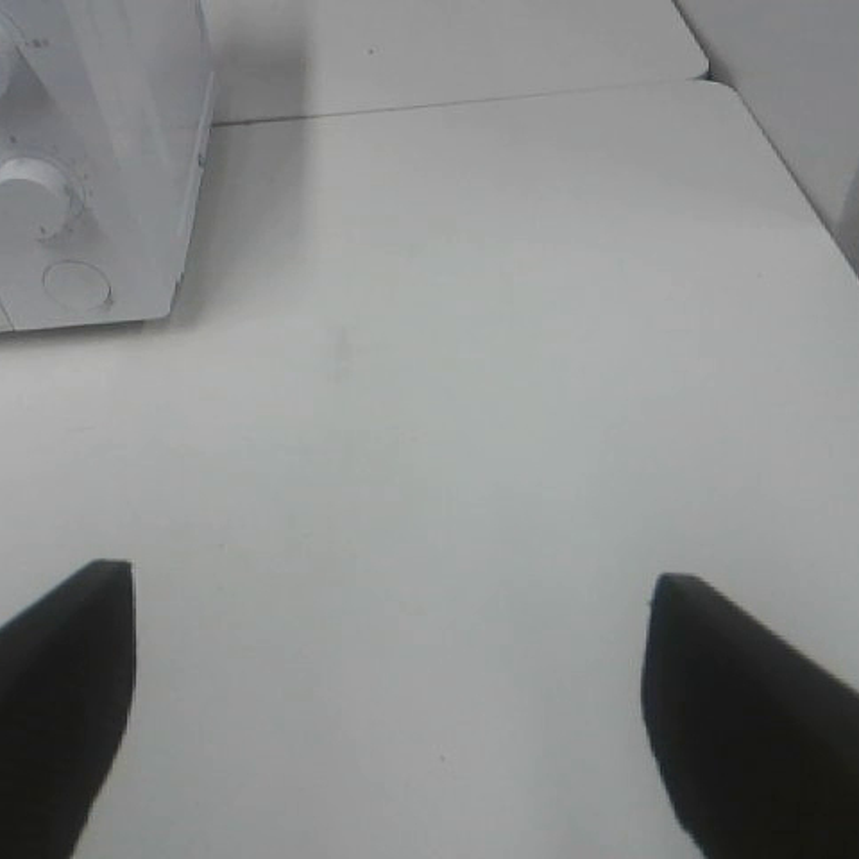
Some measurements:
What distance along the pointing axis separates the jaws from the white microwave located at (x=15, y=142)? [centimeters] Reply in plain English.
Measured along the approach axis, the fingertips are short of the white microwave located at (x=15, y=142) by 36.6 centimeters.

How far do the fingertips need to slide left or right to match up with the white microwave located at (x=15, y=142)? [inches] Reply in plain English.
The lateral offset of the white microwave located at (x=15, y=142) from the gripper fingertips is 7.3 inches to the left.

